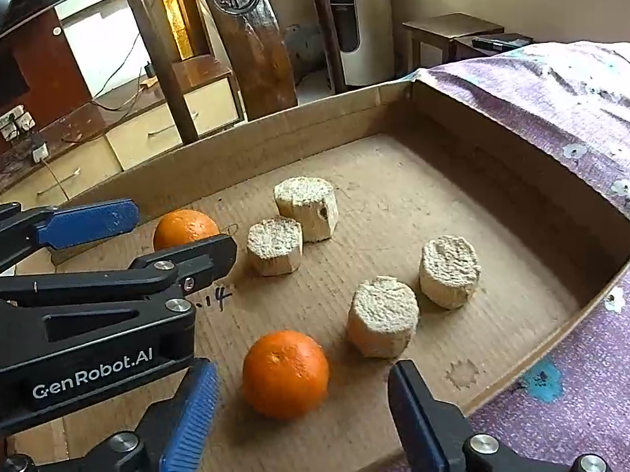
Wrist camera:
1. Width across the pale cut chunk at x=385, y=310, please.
26mm
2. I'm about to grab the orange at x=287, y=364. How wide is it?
32mm
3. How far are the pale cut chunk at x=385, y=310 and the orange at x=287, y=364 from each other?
42mm
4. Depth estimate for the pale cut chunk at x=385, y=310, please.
144mm
